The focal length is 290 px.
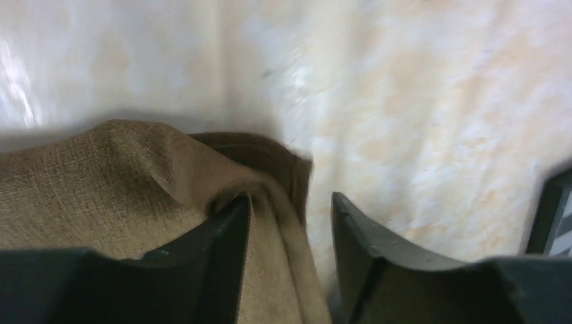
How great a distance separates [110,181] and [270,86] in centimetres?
9.4

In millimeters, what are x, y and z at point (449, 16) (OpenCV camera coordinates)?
(95, -87, 172)

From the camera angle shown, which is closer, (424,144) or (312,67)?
(312,67)

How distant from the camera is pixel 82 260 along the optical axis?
35 mm

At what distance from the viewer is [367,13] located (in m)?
0.154

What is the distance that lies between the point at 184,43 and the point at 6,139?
88mm

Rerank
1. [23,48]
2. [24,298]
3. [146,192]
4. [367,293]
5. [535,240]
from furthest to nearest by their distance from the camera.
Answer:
[535,240]
[146,192]
[23,48]
[367,293]
[24,298]

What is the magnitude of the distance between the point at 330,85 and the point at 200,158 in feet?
0.270

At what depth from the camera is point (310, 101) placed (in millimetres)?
167

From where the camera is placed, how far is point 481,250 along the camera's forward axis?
0.321 m

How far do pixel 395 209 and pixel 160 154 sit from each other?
0.183 m

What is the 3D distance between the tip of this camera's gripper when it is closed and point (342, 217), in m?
0.040

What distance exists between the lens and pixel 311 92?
16.5 cm

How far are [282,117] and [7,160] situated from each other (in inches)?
5.01

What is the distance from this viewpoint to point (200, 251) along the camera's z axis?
2.98 inches

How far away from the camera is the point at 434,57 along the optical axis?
0.596ft

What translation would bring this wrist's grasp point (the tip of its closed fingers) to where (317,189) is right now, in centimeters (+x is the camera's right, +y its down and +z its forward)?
(1.8, -0.1, 5.0)

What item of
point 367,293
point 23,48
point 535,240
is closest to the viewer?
point 367,293

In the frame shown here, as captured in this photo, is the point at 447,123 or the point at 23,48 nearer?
the point at 23,48

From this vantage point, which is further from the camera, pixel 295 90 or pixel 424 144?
pixel 424 144

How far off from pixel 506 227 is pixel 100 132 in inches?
14.93

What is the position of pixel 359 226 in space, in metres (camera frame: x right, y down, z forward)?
(0.023, 0.022, 0.098)

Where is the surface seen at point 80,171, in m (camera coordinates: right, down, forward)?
(-0.099, 0.005, 0.136)

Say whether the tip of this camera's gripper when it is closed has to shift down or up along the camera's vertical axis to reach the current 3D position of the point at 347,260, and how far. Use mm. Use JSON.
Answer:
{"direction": "down", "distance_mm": 17}

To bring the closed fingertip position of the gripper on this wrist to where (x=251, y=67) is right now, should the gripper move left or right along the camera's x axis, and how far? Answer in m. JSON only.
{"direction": "left", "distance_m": 0.020}

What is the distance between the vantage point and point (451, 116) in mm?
210

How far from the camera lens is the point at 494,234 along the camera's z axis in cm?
31.2
